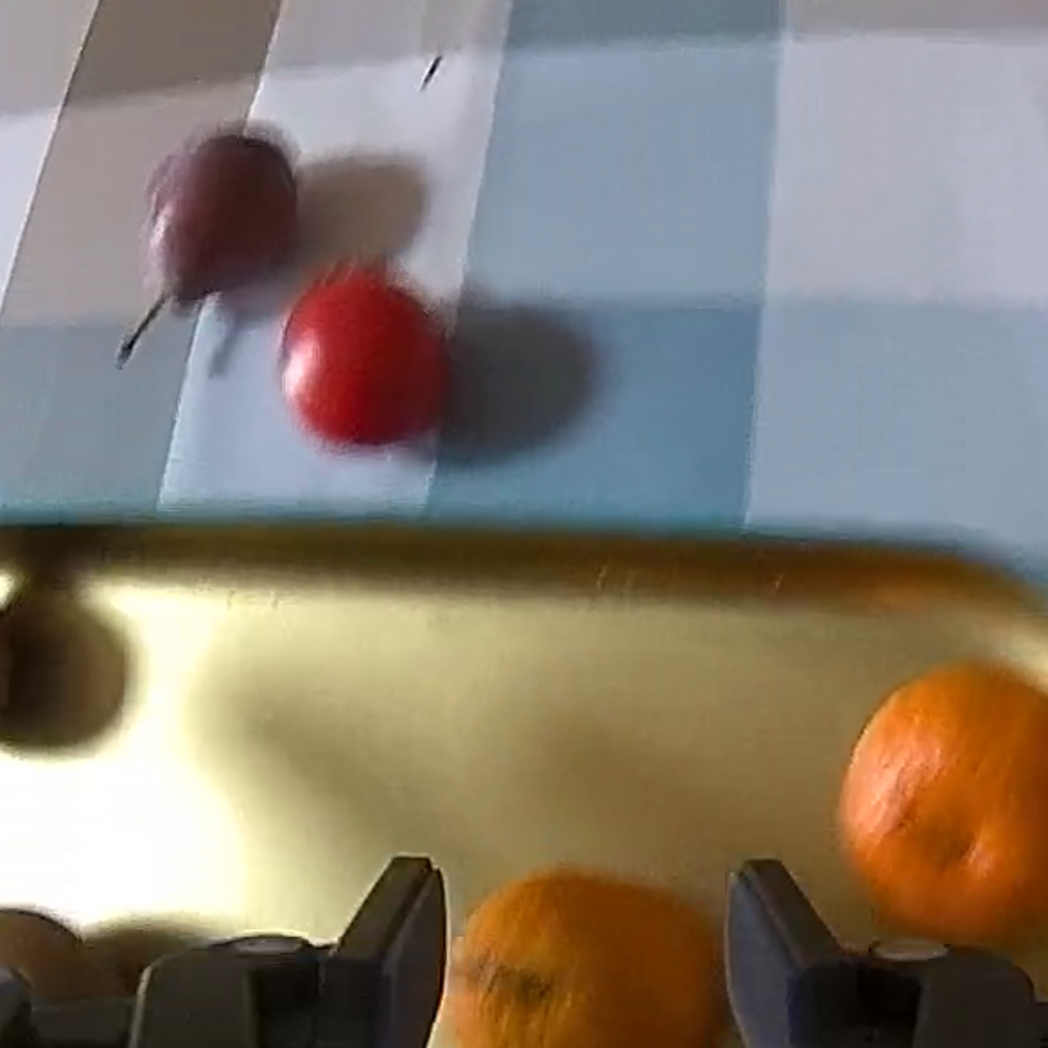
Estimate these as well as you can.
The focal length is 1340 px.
When the orange @ x=977, y=792 is pulled away from the red tomato @ x=368, y=370, which side of the orange @ x=977, y=792 goes first, right or left? -> right
If the gold tray @ x=239, y=718 gets towed away from the middle of the image, which side goes first, right or left? -> left
If I'm facing the camera, should I look to my right or left of the orange @ x=977, y=792 to find the red tomato @ x=368, y=370? -> right
